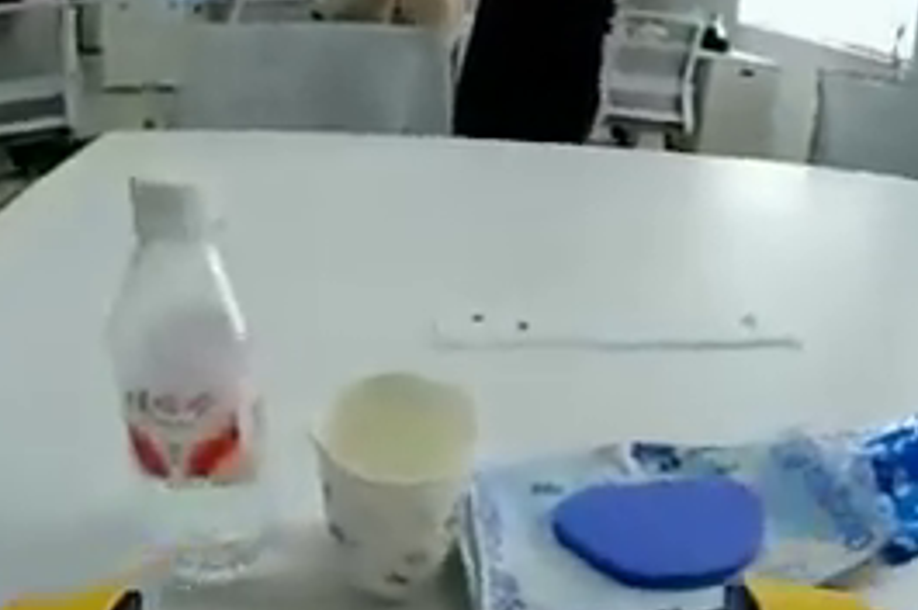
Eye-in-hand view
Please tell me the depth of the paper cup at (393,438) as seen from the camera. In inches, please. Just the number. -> 11.1
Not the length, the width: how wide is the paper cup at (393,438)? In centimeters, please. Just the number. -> 5.3
